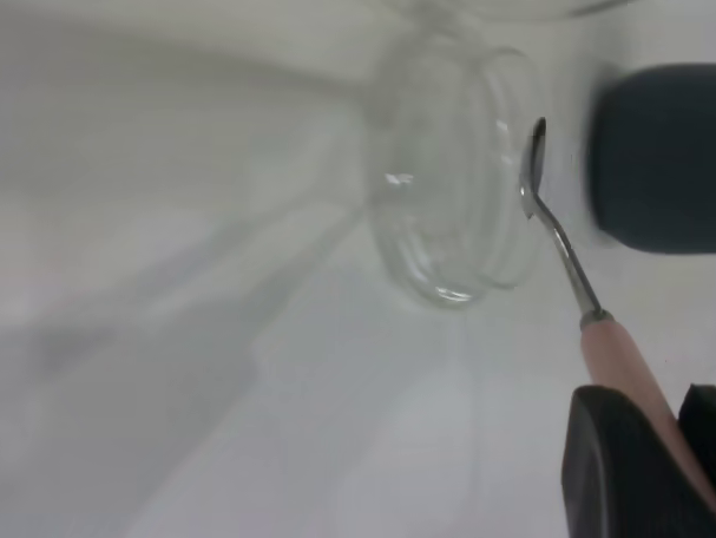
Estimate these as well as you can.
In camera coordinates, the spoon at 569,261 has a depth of 13.9 inches.
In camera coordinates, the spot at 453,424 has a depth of 10.6 inches.
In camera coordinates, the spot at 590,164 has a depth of 13.9 inches.
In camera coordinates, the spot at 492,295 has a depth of 11.4 inches.
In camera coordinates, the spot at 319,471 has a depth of 8.1 inches.
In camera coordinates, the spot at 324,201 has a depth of 7.9 inches.
